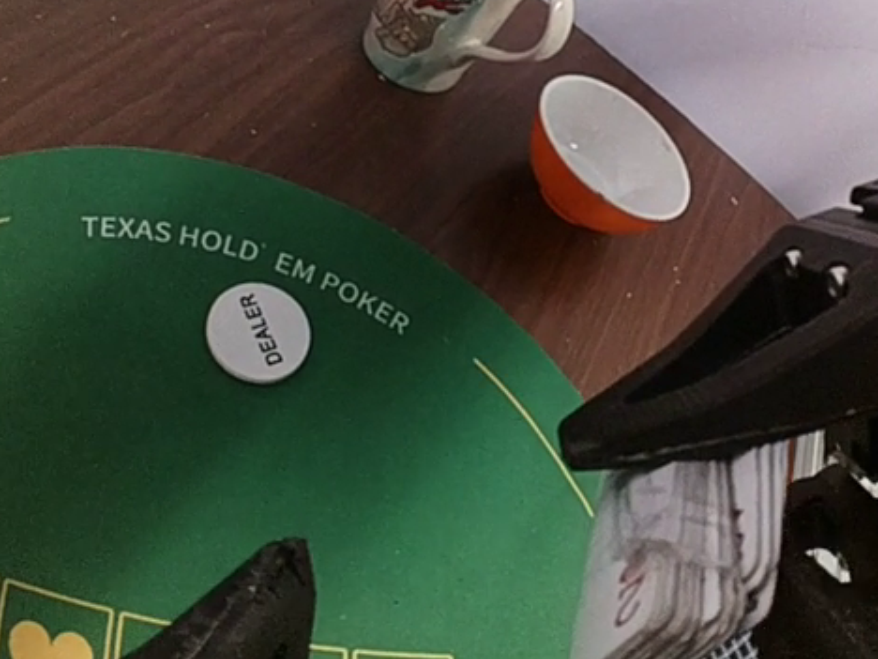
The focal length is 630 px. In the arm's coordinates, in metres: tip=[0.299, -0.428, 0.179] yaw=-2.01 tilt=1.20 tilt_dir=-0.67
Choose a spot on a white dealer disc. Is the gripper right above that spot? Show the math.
White dealer disc: pixel (259, 333)
Going straight down, the gripper lands at: (318, 635)
Error right in the image ≈ -0.049 m
Error up in the image ≈ 0.120 m
Image right, in the arm's axes = (cos(yaw), sin(yaw)) = (cos(-2.01), sin(-2.01)) = (-0.425, -0.905)
Image up, in the arm's axes = (-sin(yaw), cos(yaw)) = (0.905, -0.425)
Move = error right * image right + error up * image up = -0.049 * (-0.425, -0.905) + 0.120 * (0.905, -0.425) = (0.129, -0.007) m
Target = tip + move = (0.299, -0.428) + (0.129, -0.007) = (0.428, -0.435) m
Length of the move = sqrt(0.129^2 + (-0.007)^2) = 0.129 m
Lined up (within 0.02 m)? 0.129 >= 0.02, so no
